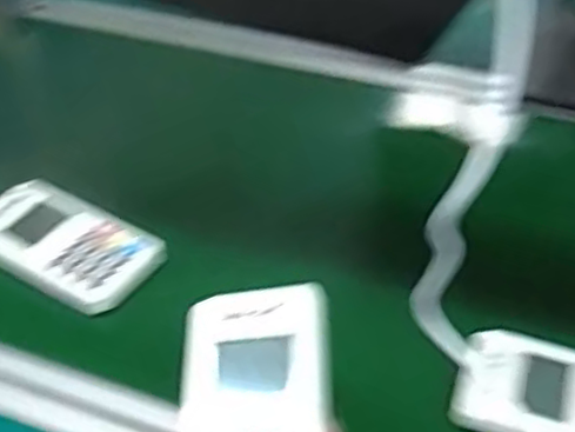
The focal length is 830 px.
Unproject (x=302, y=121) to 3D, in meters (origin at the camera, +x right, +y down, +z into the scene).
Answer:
(0.016, -0.099, 0.877)

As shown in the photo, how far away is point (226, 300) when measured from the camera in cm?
46.4

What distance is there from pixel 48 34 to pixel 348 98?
1.204 ft

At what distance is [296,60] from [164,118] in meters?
0.184

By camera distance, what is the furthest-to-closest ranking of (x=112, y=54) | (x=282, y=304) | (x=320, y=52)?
(x=112, y=54), (x=320, y=52), (x=282, y=304)

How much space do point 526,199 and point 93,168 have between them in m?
0.511

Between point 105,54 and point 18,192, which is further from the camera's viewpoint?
point 105,54

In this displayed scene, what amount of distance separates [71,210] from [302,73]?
1.048 feet

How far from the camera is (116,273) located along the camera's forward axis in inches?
23.29

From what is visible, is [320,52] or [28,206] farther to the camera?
[320,52]

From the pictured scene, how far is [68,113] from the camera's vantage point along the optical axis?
997 millimetres

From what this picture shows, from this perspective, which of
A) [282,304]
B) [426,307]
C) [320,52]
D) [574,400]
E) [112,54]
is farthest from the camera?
[112,54]

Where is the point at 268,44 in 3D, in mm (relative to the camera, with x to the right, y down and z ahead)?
(-20, -179, 875)

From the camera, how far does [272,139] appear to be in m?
0.902

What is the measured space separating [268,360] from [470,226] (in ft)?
1.616

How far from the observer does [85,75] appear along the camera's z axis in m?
0.975

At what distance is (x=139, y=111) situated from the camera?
3.166 ft

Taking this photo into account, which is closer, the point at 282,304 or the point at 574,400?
the point at 282,304

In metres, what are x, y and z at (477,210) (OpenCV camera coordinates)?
(0.200, -0.006, 0.881)

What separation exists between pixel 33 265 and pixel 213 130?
0.376 metres

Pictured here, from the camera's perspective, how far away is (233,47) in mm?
879

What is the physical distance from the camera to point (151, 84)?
945 millimetres

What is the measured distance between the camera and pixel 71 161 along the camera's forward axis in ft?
3.341
